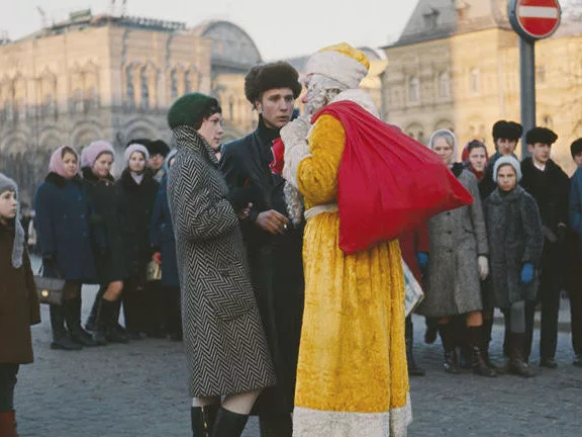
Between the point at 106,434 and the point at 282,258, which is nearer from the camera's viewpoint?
the point at 282,258

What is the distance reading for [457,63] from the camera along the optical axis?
59925 millimetres

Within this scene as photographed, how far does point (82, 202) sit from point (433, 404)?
515 centimetres

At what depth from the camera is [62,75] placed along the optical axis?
76790mm

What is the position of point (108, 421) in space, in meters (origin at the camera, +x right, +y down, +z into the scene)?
(-1.26, 1.41, 7.26)

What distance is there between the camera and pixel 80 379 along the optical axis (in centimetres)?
922

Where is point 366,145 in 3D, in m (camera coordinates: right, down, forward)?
(0.32, -0.31, 4.45)

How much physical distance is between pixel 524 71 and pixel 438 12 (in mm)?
52254

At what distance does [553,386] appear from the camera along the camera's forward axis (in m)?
8.32

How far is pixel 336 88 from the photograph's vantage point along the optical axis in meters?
4.73

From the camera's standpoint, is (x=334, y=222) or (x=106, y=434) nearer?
(x=334, y=222)

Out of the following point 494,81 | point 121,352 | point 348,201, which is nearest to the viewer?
point 348,201

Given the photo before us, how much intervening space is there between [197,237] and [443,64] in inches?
2263

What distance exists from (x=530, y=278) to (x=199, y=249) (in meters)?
4.64

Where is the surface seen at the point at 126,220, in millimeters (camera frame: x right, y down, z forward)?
(-1908, 18, 12157)

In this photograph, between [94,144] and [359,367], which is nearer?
[359,367]

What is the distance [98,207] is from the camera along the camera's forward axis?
1157cm

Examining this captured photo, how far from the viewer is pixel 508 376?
8.93 metres

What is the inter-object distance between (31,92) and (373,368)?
7744 centimetres

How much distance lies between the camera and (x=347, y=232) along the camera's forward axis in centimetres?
441

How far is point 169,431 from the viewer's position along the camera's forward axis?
6.87 meters

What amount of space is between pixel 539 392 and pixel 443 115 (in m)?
53.7

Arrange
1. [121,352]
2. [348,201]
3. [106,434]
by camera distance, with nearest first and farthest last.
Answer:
[348,201], [106,434], [121,352]
